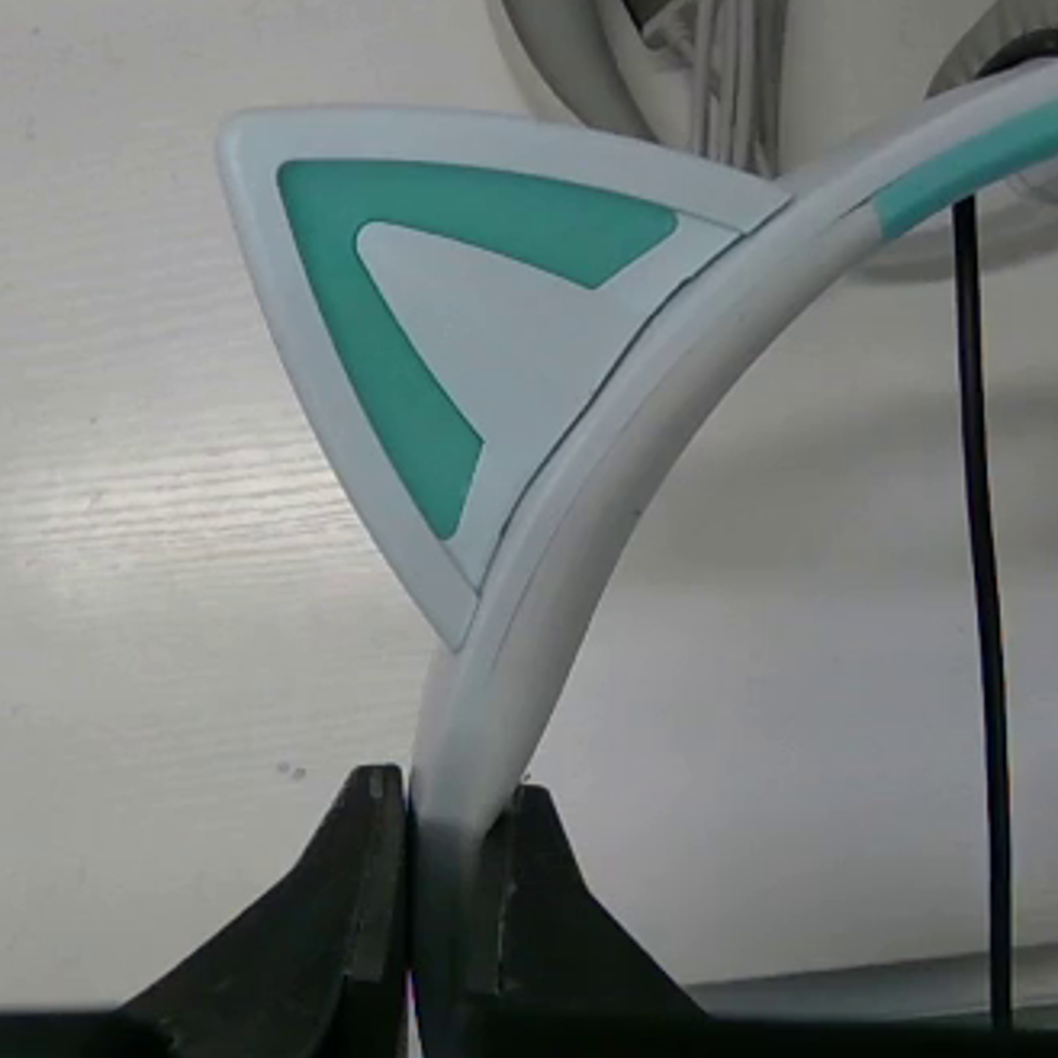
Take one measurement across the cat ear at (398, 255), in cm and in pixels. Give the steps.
Actual size ~ 4.0 cm
Endpoints: (230, 131), (592, 398)
Size in pixels = sqrt((592 - 230)**2 + (398 - 131)**2) = 450 px
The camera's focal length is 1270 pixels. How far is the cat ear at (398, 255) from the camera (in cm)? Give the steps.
Distance from the camera = focal length * actual size / size in pixels = 1270 * 4.0 / 450 = 11.3 cm
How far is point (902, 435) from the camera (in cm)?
37.8
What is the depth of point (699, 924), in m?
0.398
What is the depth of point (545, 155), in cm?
11.5
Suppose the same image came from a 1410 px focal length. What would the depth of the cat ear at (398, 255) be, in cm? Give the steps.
Distance from the camera = focal length * actual size / size in pixels = 1410 * 4.0 / 450 = 12.5 cm
